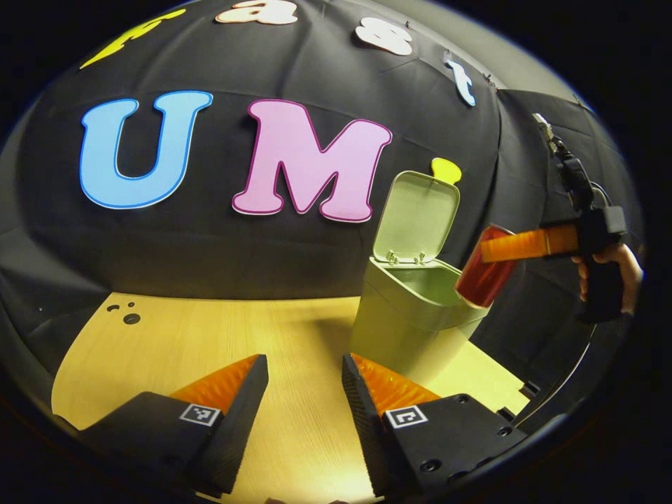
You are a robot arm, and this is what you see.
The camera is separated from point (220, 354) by 15.7 inches.
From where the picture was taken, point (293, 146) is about 16.9 inches away.
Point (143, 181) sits 12.2 inches from the camera.
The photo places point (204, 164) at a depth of 14.4 inches.
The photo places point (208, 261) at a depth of 19.3 inches.
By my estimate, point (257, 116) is 14.4 inches from the camera.
